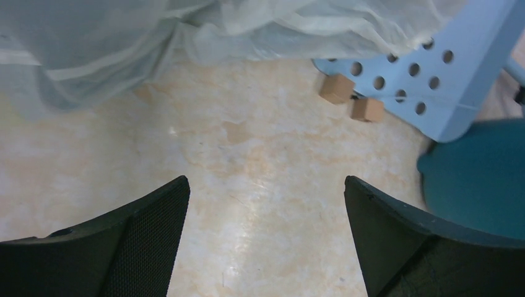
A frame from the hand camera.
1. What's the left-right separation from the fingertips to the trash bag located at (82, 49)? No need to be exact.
left 11 centimeters
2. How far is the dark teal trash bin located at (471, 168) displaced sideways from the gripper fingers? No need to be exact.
right 29 centimeters
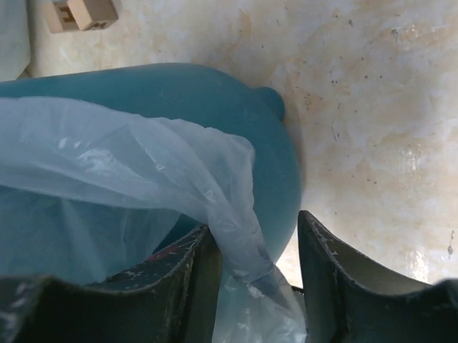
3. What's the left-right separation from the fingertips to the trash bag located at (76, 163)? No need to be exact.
left 7 centimeters
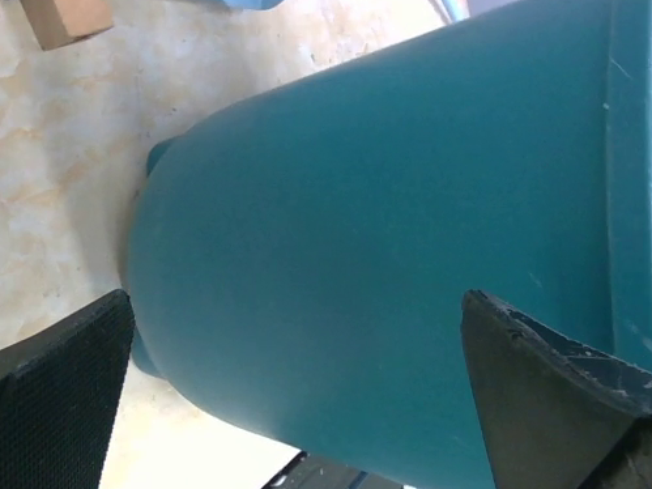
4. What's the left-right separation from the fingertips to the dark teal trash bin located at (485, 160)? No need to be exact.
right 6 centimeters
